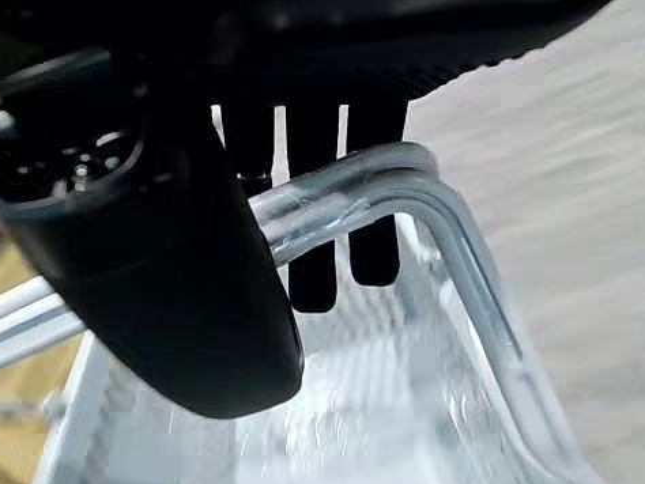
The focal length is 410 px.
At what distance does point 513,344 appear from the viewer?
128mm

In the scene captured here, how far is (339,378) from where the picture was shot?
0.445 metres

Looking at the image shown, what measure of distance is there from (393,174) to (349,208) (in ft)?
0.042

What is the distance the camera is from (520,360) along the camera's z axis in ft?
0.425

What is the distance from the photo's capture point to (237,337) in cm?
7.4

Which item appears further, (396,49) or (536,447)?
(536,447)

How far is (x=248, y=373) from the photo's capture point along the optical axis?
8.0cm

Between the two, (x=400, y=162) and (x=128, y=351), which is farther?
(x=400, y=162)

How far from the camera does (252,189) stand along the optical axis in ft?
0.382

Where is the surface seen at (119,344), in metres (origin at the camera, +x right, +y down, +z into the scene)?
(-0.035, 0.018, 0.068)

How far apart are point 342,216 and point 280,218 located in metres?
0.015

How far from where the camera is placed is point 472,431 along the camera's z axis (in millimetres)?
323

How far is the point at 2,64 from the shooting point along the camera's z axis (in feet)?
0.158

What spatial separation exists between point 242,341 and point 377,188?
0.047 meters

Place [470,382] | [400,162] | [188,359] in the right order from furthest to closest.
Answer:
[470,382] > [400,162] > [188,359]

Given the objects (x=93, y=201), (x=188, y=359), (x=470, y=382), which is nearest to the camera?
(x=93, y=201)

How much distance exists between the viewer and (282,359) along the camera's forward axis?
0.282 ft

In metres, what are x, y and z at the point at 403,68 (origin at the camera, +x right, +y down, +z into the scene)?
(0.012, -0.026, 0.061)

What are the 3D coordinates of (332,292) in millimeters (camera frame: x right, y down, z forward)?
(3, 16, 134)

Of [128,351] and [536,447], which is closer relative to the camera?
[128,351]

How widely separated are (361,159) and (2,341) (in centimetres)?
12.3

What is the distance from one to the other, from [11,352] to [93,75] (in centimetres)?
11.5

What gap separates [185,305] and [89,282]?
1.5 cm
